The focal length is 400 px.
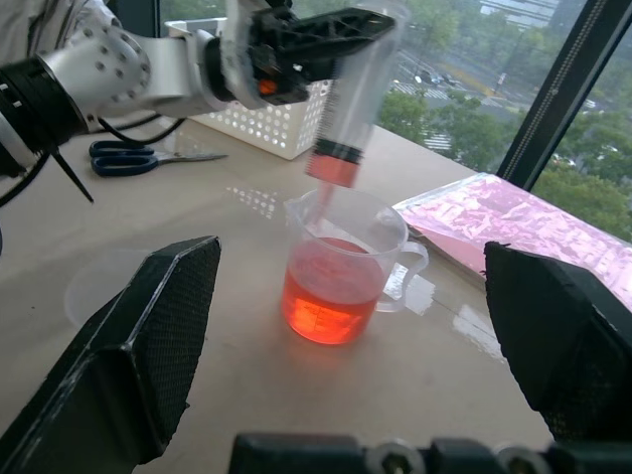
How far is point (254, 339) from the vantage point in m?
0.32

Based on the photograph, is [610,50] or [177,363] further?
[610,50]

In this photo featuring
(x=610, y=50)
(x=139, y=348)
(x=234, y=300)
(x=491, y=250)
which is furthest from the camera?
(x=610, y=50)

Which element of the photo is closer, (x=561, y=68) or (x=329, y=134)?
(x=329, y=134)

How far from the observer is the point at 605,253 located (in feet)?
1.55

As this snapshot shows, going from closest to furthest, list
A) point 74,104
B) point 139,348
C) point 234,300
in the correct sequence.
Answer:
point 139,348
point 74,104
point 234,300

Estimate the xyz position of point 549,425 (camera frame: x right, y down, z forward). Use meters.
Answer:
(0.044, 0.035, 0.074)

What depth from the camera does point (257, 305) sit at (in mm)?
348

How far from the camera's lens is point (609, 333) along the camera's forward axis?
0.06m

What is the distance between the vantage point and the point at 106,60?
259mm

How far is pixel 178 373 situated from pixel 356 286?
233 mm

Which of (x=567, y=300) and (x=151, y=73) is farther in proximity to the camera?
(x=151, y=73)

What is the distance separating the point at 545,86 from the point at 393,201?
445mm

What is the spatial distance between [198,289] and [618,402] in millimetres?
77

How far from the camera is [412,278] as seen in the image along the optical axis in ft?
1.38

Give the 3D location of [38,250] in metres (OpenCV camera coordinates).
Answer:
(-0.248, 0.012, 0.349)

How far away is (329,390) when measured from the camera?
0.30 m

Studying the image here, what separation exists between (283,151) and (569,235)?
0.38 m

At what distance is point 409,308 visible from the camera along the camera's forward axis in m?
0.38

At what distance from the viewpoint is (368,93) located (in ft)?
0.87

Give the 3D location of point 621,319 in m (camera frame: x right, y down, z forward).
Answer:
(0.050, 0.013, 0.065)

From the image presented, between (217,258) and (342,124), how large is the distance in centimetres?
19.5

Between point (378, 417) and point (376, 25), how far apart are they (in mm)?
268
